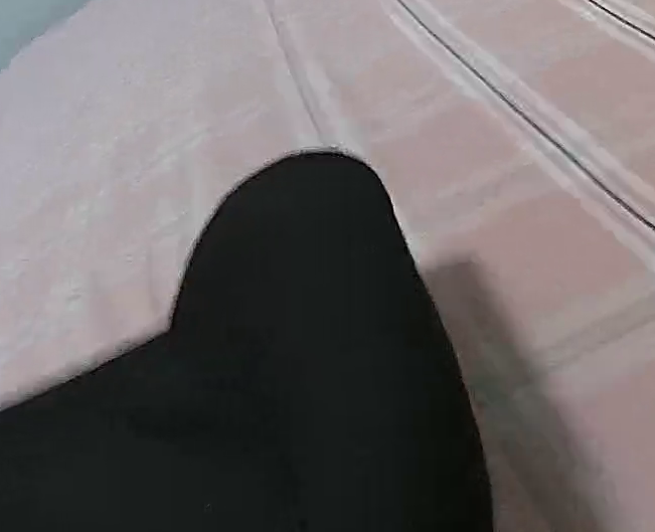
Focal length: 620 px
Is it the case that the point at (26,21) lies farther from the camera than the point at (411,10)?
Yes
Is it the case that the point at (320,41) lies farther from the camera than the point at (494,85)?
Yes
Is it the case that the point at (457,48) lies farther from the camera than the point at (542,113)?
Yes
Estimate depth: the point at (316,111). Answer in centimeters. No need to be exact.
31 centimetres or so.
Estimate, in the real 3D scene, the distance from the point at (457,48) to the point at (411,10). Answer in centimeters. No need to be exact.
That's roughly 7 centimetres.
